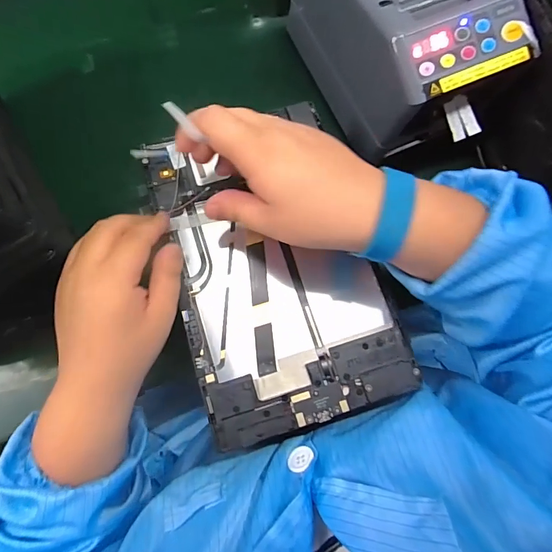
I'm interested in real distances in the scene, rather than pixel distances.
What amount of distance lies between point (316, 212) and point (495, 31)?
0.204 m

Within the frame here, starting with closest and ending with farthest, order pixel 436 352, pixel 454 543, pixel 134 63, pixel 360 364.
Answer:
pixel 454 543 < pixel 360 364 < pixel 134 63 < pixel 436 352

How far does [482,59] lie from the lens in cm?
27.9

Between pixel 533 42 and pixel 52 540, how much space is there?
1.565 feet

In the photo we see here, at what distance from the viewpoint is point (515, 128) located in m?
0.343

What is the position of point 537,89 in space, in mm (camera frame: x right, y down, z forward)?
(203, -145, 304)

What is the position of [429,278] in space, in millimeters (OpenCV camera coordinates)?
(94, 2, 242)

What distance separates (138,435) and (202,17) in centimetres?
44.2

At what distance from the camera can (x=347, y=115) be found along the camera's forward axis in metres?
0.372

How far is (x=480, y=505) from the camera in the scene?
203mm

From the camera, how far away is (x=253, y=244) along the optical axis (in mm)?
291

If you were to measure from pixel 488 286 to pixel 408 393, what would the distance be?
92 mm

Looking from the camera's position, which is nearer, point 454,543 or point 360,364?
point 454,543

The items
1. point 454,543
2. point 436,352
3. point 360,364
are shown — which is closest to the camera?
point 454,543

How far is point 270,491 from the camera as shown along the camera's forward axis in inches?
9.76

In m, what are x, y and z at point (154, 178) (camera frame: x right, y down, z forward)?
(-0.096, -0.077, 0.300)

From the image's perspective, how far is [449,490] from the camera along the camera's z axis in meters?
0.212

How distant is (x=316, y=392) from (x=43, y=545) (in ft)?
0.656

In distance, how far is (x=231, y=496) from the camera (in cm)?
25.1

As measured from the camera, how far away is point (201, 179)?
304mm

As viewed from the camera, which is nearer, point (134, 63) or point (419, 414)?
point (419, 414)

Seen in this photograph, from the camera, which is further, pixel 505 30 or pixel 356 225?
pixel 505 30

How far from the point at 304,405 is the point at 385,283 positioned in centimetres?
10.3
